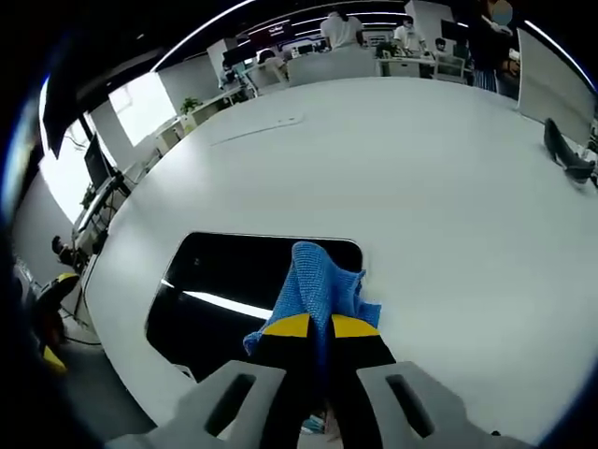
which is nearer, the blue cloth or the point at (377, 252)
blue cloth
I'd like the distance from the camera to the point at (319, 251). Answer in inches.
5.2
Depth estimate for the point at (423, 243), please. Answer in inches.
6.0
